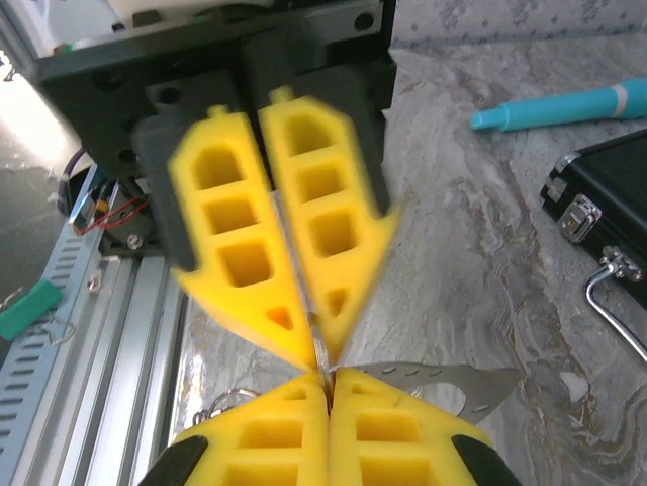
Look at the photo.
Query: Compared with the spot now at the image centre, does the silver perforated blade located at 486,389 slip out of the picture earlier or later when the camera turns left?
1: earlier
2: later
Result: 1
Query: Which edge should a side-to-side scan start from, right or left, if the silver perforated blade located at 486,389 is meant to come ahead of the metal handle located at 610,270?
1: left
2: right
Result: 1
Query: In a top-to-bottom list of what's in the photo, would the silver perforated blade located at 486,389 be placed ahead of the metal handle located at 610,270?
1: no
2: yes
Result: 1
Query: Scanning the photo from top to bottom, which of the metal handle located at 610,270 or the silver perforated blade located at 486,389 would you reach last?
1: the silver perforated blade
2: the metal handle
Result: 1
